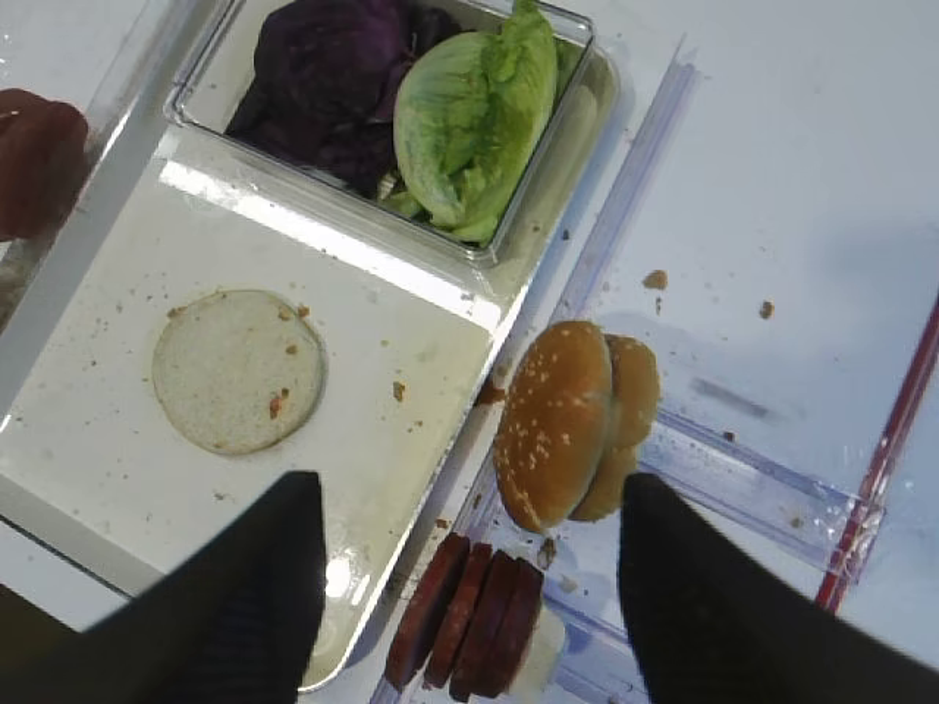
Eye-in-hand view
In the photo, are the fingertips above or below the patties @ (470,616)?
above
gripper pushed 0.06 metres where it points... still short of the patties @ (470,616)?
yes
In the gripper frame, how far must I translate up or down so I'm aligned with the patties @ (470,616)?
0.153 metres down
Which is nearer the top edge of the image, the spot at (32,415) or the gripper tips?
the spot at (32,415)
